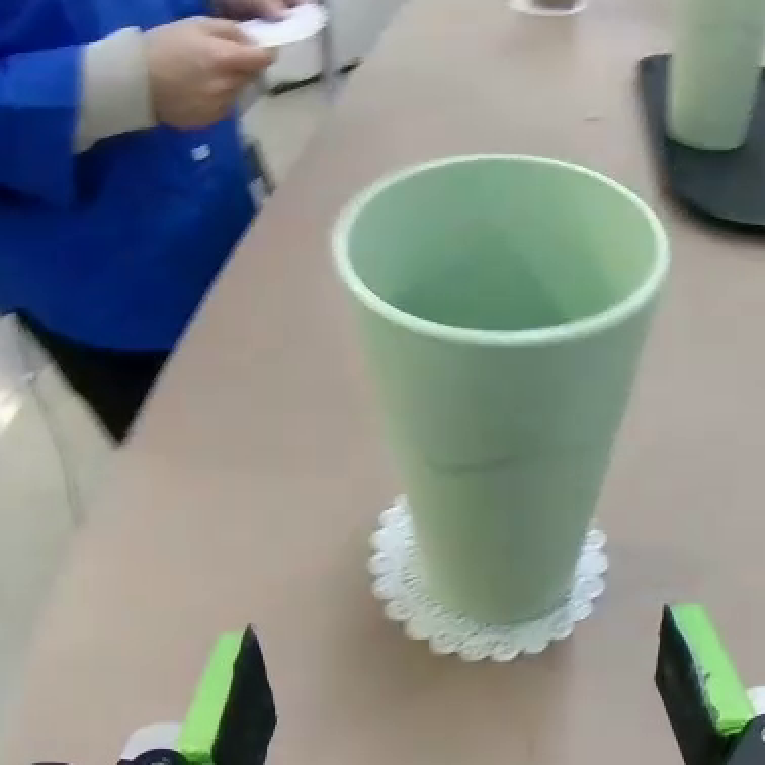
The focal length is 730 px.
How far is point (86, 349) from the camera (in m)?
0.669
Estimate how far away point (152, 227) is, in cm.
61.8
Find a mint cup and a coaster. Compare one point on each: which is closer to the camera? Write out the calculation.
Mint cup: pixel (502, 274), depth ≈ 23.2 cm
Coaster: pixel (448, 632), depth ≈ 26.8 cm
Compare the depths: 23.2 < 26.8
Closer: mint cup
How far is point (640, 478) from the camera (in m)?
0.320
